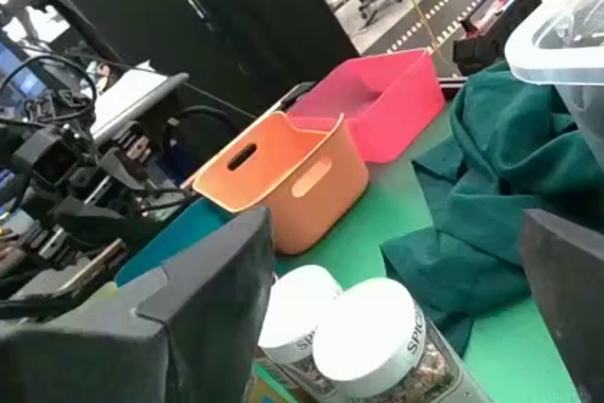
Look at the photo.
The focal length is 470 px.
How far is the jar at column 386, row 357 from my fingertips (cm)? Approx. 7.5 cm
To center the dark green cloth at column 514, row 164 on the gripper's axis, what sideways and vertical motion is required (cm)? Right by 8.9 cm, down by 5.6 cm
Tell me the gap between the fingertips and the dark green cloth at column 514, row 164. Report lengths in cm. Approx. 20.2 cm
